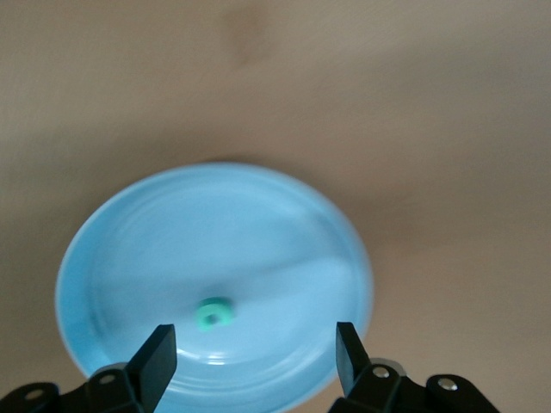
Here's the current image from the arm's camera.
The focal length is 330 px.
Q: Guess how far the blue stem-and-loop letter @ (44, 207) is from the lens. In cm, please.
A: I don't see a blue stem-and-loop letter.
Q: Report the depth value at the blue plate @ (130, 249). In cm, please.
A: around 21.6 cm
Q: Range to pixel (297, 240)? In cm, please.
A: around 22.6 cm
